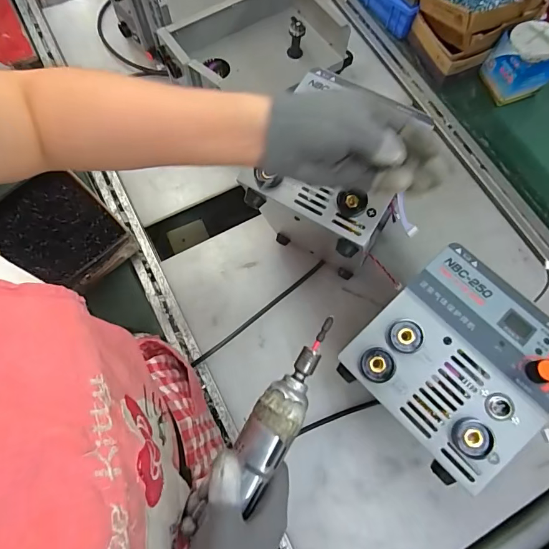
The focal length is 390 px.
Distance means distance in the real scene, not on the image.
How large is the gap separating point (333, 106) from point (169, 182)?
19.80 inches

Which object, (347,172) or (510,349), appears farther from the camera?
(510,349)

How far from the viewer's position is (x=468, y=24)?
26.90 inches

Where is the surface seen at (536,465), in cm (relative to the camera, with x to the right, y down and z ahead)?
(38.5, 28.1, 59.1)

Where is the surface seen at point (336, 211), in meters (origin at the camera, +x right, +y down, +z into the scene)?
(0.064, -0.066, 0.404)

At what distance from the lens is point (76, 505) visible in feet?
0.67

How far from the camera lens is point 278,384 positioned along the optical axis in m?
0.34

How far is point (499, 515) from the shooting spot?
57.1cm

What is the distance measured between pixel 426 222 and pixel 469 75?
0.34 meters

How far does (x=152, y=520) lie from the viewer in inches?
10.55

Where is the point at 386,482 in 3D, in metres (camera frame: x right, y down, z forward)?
(0.164, 0.304, 0.586)

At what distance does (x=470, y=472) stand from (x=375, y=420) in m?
0.27

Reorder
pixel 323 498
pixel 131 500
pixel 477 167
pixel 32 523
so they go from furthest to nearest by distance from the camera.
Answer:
pixel 477 167, pixel 323 498, pixel 131 500, pixel 32 523

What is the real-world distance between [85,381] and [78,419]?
0.075 feet

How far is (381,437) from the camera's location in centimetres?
59.6

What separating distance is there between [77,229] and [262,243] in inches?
11.96

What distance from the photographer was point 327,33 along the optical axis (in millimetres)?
683

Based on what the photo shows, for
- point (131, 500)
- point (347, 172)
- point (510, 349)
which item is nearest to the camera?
point (131, 500)

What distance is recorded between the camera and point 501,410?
337mm

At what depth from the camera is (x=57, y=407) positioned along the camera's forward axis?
0.22m

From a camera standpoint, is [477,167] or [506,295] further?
[477,167]

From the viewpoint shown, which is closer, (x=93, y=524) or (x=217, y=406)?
(x=93, y=524)

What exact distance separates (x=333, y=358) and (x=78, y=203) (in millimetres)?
496
